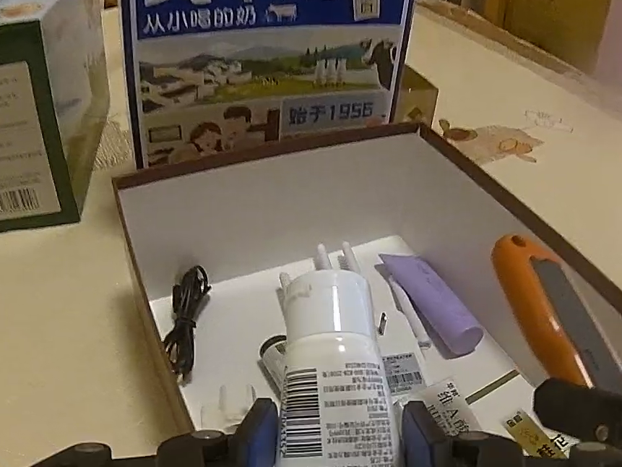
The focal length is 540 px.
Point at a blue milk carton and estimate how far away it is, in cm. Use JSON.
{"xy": [270, 32], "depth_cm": 36.2}
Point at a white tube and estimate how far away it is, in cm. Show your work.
Location: (333, 400)
Edges: (281, 402), (391, 402)
Apparent span = 391 - 281 = 110 px
True span ~ 3.1 cm
Depth = focal length * true span / apparent span = 540 * 3.1 / 110 = 15.2 cm
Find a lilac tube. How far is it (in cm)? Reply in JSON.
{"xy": [433, 304], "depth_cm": 40.1}
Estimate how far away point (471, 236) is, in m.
0.398
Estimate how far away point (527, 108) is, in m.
0.756
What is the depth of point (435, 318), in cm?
39.5
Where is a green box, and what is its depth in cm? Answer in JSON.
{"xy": [10, 111], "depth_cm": 37.3}
